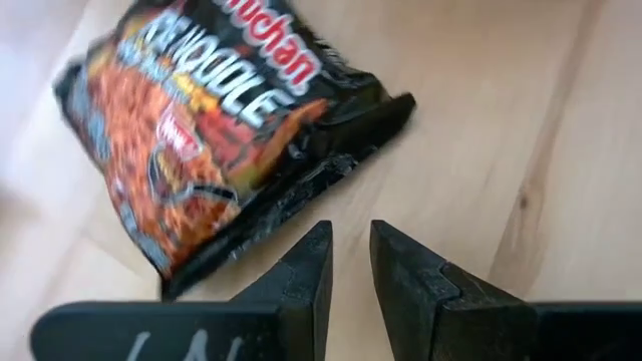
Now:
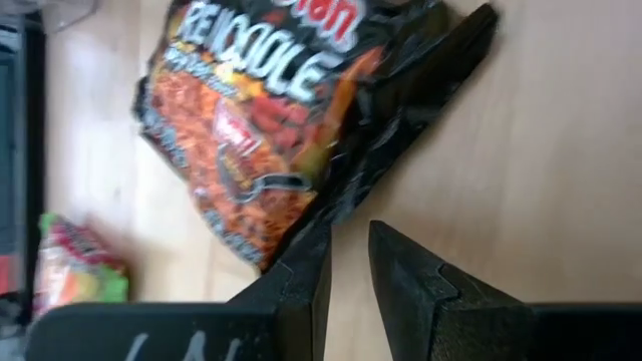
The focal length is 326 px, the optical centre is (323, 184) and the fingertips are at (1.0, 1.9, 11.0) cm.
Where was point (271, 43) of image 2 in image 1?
[235, 70]
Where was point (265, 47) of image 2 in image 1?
[228, 71]
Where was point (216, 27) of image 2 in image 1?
[182, 40]
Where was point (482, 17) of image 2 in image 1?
[407, 101]
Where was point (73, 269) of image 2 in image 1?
out of view
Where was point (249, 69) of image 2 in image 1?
[208, 85]
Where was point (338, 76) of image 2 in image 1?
[287, 113]
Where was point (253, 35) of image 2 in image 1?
[219, 58]
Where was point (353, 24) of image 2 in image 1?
[309, 76]
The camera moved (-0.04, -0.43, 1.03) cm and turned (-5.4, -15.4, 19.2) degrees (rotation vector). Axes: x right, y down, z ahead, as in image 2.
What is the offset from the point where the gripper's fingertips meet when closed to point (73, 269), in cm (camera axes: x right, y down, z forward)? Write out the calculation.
Same point in image 1: out of view, so can't triangulate
Depth by eye ~ 21.9 cm
Right of the camera ~ -17.0 cm
Down from the camera ~ 5.8 cm
Offset = (right, down, depth) - fingertips = (-17.0, 5.8, 21.9) - (1.0, 1.9, 11.0) = (-18.0, 3.9, 10.9) cm
If I closed now, would that point be between the fingertips? no
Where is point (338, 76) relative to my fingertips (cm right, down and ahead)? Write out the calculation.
Same point in image 1: (287, 113)
Lens distortion: small
Without the rotation = (287, 113) rotated by (5.4, 15.4, -19.2) degrees = (347, 82)
Parallax in x = 347 - 338 = 9 px, too small to triangulate
Depth by eye ~ 9.5 cm
Right of the camera = (x - centre x) * depth / focal length = (338 - 323) * 9.5 / 326 = 0.4 cm
Down from the camera = (y - centre y) * depth / focal length = (76 - 184) * 9.5 / 326 = -3.1 cm
Offset = (right, down, depth) - fingertips = (0.4, -3.1, 9.5) - (1.0, 1.9, 11.0) = (-0.6, -5.0, -1.5) cm
If I closed now, would that point be between the fingertips? no
